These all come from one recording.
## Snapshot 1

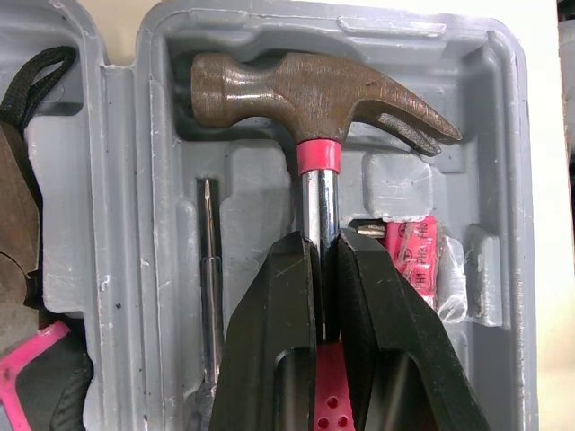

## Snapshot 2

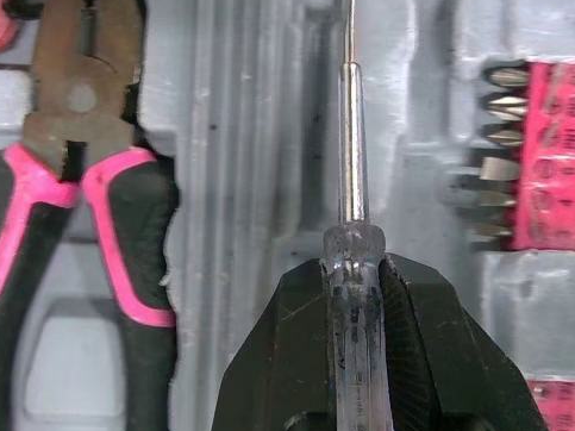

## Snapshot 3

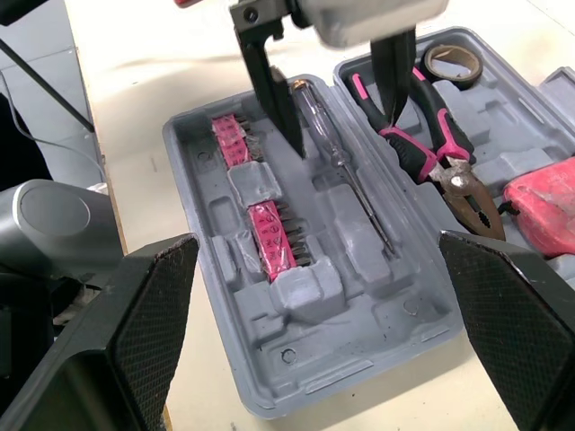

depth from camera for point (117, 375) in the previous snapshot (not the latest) Somewhere near 117 mm.
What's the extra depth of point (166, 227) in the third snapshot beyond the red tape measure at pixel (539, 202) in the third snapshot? About 81 mm.
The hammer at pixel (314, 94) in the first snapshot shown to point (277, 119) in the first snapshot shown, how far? Around 12 mm, point to point.
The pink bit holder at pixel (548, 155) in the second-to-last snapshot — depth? Estimated at 108 mm.
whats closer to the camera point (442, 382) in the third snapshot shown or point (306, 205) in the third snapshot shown Point (442, 382) in the third snapshot shown, I think.
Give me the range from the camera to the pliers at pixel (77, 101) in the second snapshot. I'd say 115 mm.
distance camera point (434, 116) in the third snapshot Close to 229 mm.
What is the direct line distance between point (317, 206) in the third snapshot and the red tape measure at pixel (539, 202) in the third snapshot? About 123 mm.
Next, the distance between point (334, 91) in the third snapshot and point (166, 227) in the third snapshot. They're about 161 mm apart.
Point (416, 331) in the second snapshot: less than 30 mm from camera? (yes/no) no
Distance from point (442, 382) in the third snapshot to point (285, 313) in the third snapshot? roughly 85 mm
